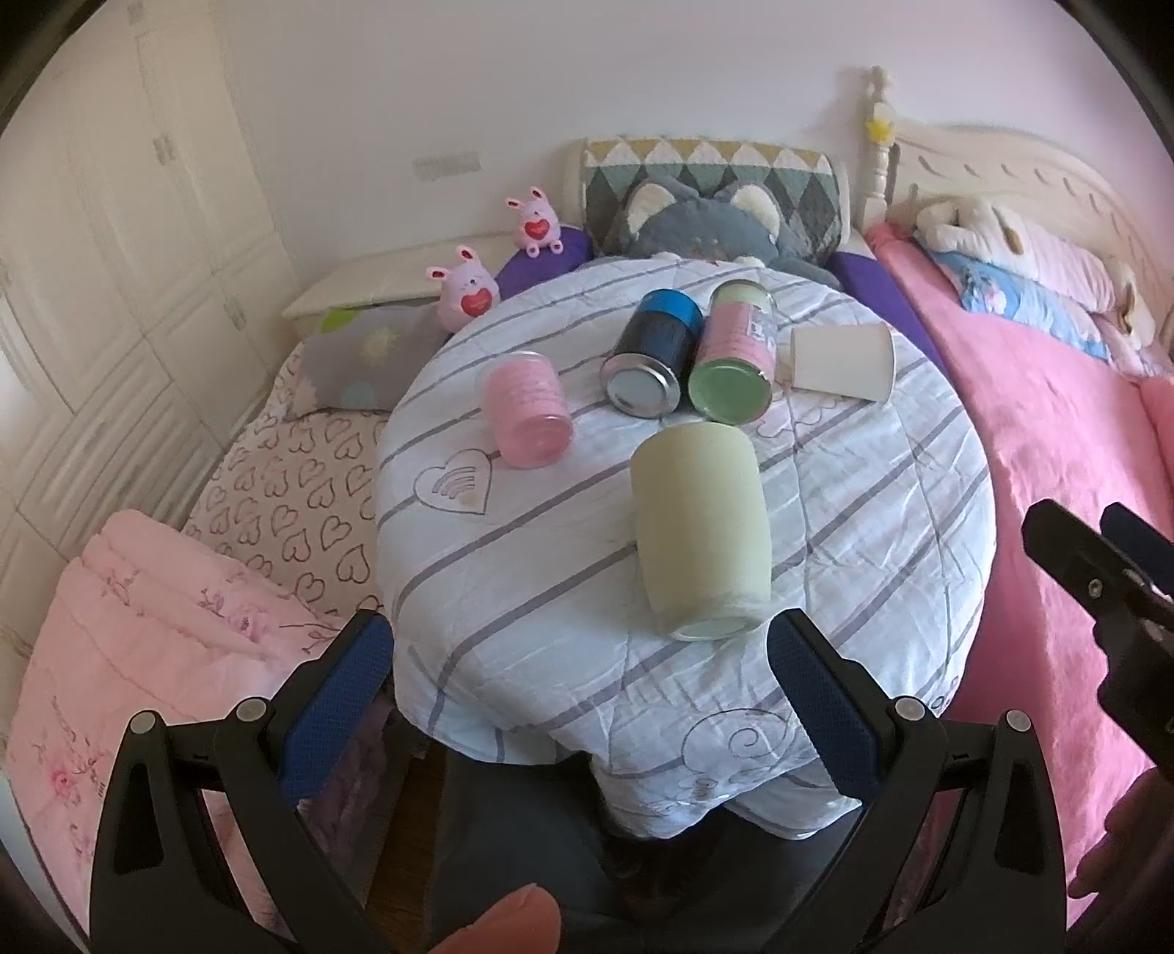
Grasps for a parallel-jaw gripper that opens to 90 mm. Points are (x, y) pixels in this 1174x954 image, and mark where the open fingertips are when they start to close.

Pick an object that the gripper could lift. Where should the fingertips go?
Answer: [[474, 432], [578, 397]]

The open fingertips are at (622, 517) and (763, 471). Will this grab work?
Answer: Yes

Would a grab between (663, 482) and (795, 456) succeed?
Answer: No

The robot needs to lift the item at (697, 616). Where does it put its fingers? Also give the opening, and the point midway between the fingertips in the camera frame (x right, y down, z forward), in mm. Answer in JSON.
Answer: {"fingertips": [[622, 541], [780, 525]], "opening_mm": 90, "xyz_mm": [69, 28, 239]}

